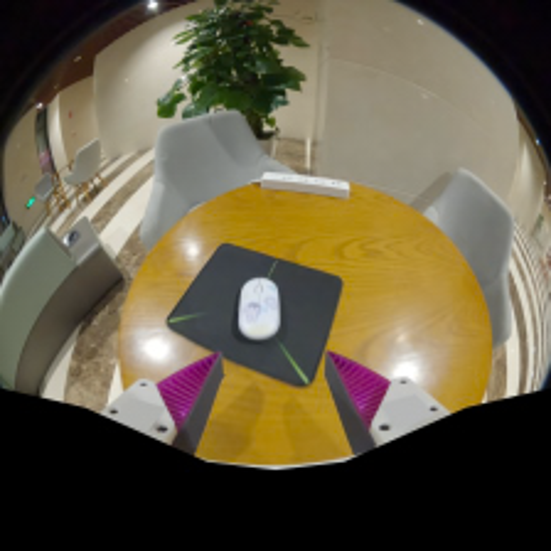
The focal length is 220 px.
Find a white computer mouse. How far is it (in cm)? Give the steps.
Location: (259, 301)
Opposite edges: (239, 308), (279, 308)
Span in the image = 279 − 239 = 40 px
Real span ≈ 5.7 cm
Distance from the camera = focal length × real span / span in the image = 220 × 5.7 / 40 = 31.4 cm
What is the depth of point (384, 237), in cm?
44.8
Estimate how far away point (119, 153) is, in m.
3.245
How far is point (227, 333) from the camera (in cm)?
31.2
